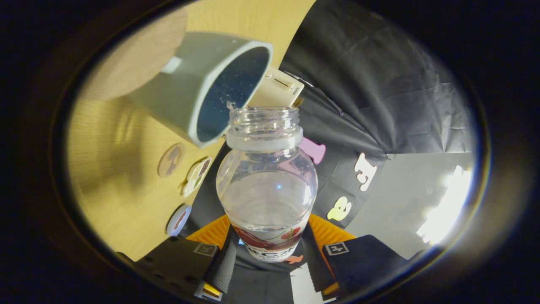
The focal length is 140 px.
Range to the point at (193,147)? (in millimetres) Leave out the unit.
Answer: 304
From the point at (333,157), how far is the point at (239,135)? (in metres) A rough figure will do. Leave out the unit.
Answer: 0.96
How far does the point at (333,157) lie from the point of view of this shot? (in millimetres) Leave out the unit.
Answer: 921
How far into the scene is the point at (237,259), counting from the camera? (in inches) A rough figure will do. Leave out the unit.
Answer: 30
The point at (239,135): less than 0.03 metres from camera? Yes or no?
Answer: No.
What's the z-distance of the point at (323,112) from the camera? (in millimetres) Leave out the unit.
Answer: 897
